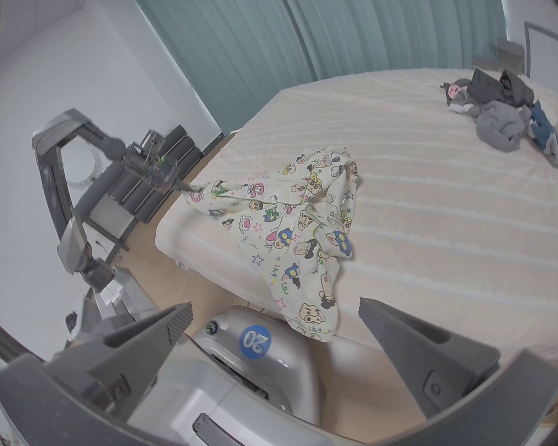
Can you tell how far point <152, 208> is from the camera? In feet, please.
=> 6.0 feet
Point <152, 208> to point <349, 279>, how far? In feet, please.
=> 7.4 feet
What is the distance between the camera and point <236, 330>? In feet, please.
=> 1.6 feet
is point <349, 279> further away than 2 feet from cam
=> no
Between point <208, 87> and point <228, 133>, what's closest to the camera?
=> point <208, 87>
Going by depth from the camera, is point <332, 82> the nearer one relative to point <170, 90>?
=> yes
Not the pixel distance, the real one: how far is point <332, 82> from point <170, 90>? In feet, please.
=> 6.5 feet
